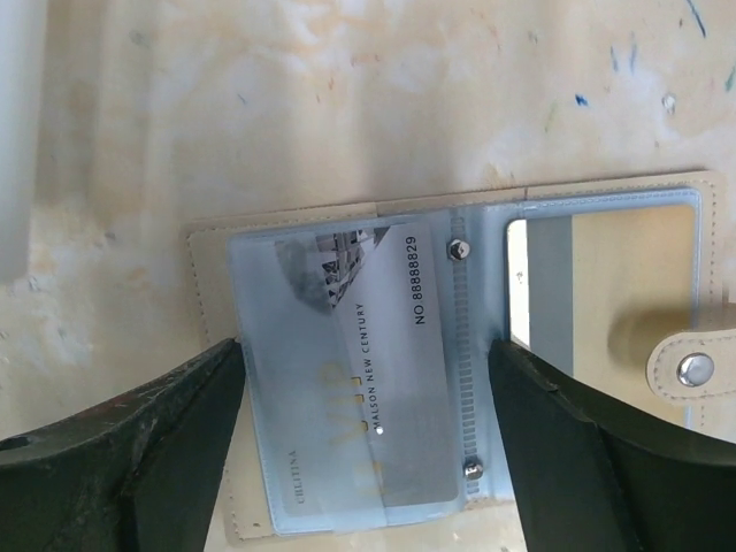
the depth at the silvery card at (372, 334) in centimeters?
15.0 centimeters

In this picture, how far from the camera is the card holder at (607, 286) in centimeters?
15.0 centimeters

Say the depth of pixel (408, 443). [centimeters]
15.9 centimeters

Is it more than 22 centimeters from the camera to the marbled beige worktop at (353, 92)?
No

Give an estimate of the distance between the silvery card at (372, 334) and the marbled beige worktop at (353, 92). [centimeters]
6.9 centimeters

Find the depth of pixel (321, 66). [centimeters]
13.6 centimeters

